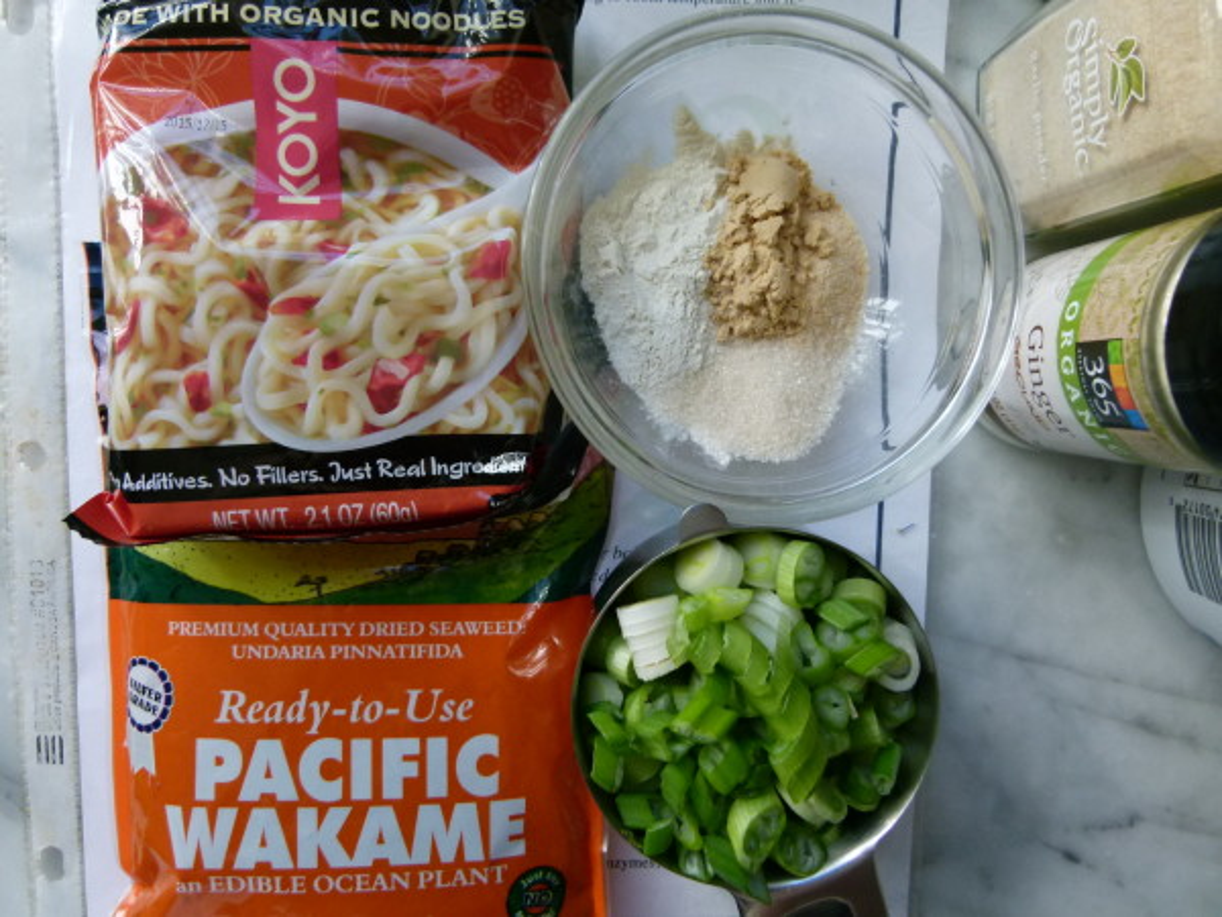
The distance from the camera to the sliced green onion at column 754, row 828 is 27.8 centimetres.
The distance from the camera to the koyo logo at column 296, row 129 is 28.2 centimetres.
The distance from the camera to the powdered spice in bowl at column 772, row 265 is 28.7 centimetres.
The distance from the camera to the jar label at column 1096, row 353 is 27.7 centimetres.
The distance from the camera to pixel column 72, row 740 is 33.1 centimetres.
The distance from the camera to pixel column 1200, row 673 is 34.7 centimetres.
